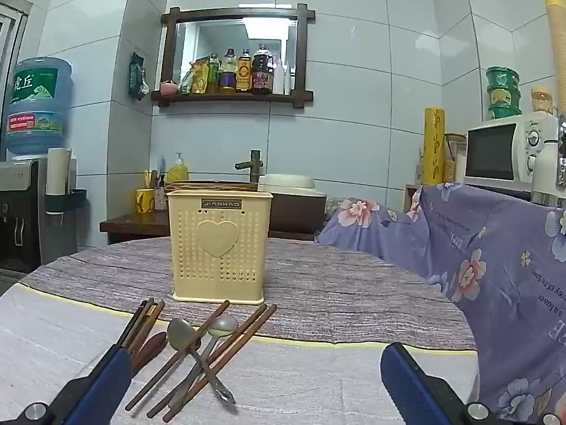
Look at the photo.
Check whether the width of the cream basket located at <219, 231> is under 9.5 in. Yes.
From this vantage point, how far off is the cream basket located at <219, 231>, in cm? 41.1 cm.
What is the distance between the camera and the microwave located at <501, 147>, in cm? 71.6 cm.
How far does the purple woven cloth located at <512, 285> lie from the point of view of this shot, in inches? 21.3 in.
